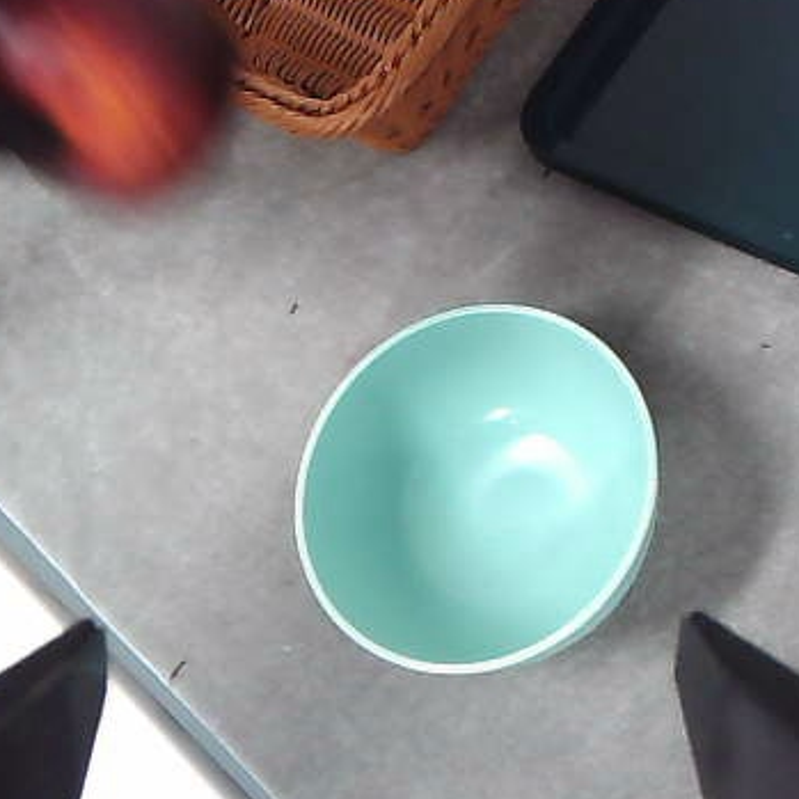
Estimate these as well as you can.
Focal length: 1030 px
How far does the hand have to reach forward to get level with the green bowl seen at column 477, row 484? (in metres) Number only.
0.232

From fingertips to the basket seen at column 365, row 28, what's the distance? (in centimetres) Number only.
41.5

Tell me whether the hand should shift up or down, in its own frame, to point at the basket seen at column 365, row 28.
up

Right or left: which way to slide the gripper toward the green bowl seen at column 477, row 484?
right

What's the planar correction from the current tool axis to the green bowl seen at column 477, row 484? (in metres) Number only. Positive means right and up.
[0.031, -0.090]

